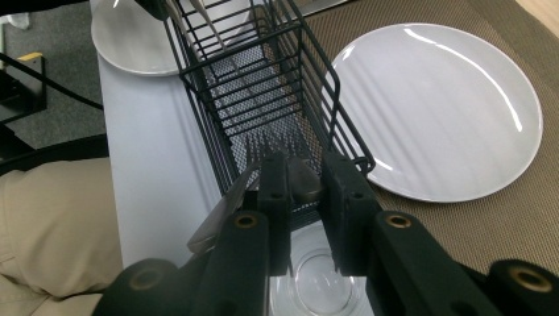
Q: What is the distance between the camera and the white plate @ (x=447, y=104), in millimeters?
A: Approx. 288mm.
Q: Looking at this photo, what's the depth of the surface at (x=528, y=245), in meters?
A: Approx. 0.239m.
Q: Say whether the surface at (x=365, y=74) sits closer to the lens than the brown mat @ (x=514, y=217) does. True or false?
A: False.
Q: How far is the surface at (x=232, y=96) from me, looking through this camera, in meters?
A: Approx. 0.319m.
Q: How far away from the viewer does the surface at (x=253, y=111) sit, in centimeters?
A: Approx. 31.1cm.
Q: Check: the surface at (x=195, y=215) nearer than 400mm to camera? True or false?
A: True.
